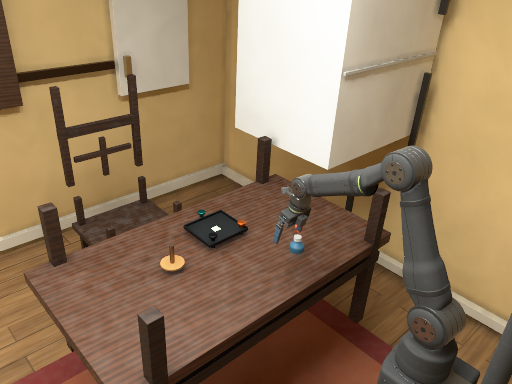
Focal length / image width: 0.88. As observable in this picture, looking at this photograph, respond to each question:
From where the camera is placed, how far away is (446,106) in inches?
94.96

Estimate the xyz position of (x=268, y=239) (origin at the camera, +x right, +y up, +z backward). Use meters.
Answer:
(0.052, -0.199, -1.903)

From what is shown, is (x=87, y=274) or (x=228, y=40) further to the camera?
(x=228, y=40)

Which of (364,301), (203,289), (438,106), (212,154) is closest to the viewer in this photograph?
(203,289)

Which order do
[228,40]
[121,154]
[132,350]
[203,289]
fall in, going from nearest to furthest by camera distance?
[132,350]
[203,289]
[121,154]
[228,40]

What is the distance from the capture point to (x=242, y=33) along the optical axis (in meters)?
2.207

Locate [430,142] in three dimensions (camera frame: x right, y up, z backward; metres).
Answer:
(0.976, 0.277, -2.541)

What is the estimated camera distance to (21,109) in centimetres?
271.0

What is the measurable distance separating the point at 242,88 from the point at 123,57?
3.411 ft

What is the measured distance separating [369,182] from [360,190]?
0.131 feet

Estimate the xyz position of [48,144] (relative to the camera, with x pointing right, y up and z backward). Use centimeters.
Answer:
(-132.7, 30.4, -290.5)

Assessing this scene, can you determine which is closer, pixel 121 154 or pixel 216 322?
pixel 216 322

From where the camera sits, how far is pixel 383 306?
8.964 feet

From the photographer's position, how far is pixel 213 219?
1.978 m

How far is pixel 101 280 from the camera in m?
1.629

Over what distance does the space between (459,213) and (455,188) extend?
146 mm

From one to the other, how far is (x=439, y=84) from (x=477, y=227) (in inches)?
31.70

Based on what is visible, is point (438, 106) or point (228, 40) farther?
point (228, 40)

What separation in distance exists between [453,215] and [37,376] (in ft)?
7.617

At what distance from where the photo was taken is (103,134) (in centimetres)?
314.3

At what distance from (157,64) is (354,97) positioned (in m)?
1.653

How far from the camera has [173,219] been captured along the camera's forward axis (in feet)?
6.563

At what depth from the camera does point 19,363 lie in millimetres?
2247
